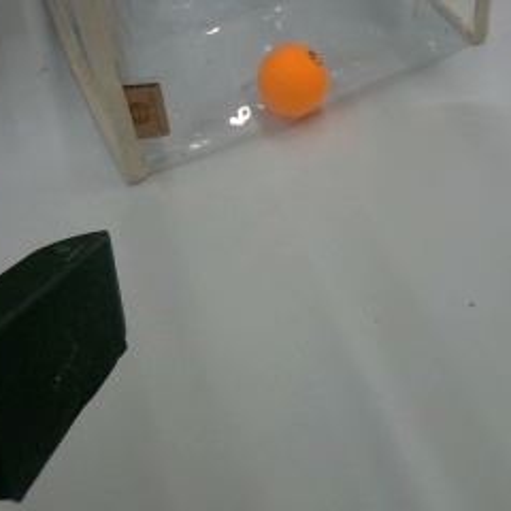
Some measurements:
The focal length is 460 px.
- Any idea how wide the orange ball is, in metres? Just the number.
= 0.037
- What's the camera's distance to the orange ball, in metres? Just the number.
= 0.252
